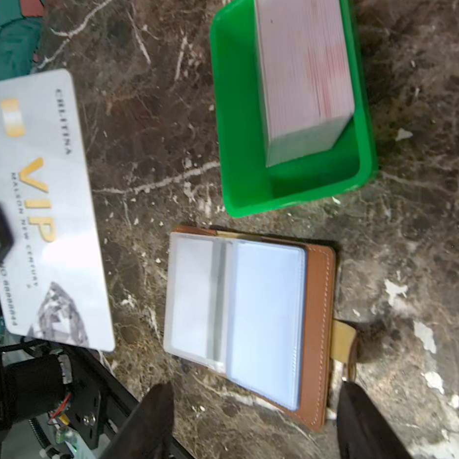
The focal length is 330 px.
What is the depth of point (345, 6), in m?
0.16
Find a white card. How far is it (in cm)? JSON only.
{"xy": [20, 127], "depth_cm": 10.6}
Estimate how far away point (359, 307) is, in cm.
19.2
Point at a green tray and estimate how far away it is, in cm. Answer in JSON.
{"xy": [260, 189], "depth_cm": 22.8}
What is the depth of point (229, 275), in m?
0.25
